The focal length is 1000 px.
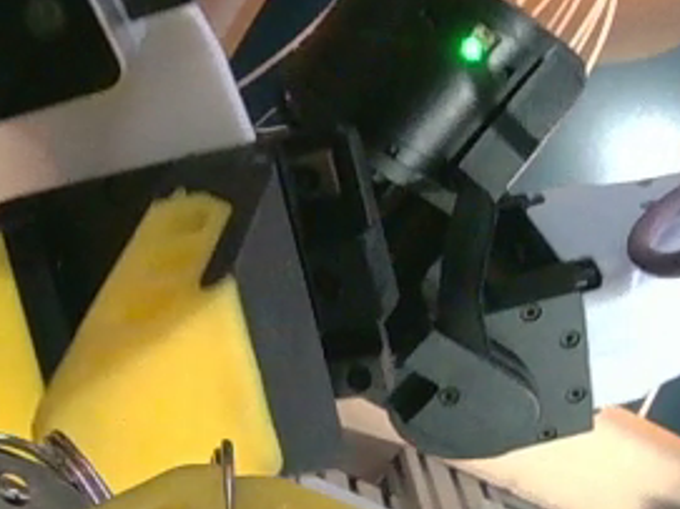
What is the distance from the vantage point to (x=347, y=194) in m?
0.218

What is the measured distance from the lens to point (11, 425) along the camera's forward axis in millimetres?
191

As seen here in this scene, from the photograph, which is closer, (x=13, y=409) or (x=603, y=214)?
(x=13, y=409)

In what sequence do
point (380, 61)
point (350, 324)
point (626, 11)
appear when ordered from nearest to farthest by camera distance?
point (350, 324)
point (380, 61)
point (626, 11)

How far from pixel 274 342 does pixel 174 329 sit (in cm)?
2.2

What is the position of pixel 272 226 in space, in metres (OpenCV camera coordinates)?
(-0.012, -0.005, 0.179)

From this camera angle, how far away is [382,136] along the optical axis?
0.276 metres

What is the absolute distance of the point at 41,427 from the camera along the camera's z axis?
0.460 feet

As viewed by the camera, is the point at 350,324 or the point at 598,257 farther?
the point at 598,257

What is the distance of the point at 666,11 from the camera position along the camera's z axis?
0.668 meters

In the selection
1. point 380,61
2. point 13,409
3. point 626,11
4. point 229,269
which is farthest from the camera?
point 626,11

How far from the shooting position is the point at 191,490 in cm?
8.7

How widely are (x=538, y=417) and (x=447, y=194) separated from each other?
0.074 metres

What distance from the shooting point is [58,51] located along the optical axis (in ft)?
0.669

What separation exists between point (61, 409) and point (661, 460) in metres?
0.777

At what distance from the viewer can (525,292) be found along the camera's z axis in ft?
1.023

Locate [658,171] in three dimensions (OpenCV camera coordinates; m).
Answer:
(0.221, -0.059, 0.725)

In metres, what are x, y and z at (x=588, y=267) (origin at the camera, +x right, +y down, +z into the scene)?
(0.076, 0.003, 0.319)

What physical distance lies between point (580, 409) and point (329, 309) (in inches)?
5.49

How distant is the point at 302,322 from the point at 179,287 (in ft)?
0.102

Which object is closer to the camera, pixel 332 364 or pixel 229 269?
pixel 229 269

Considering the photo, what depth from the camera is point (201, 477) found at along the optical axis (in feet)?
0.292

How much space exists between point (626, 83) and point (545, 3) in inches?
3.28
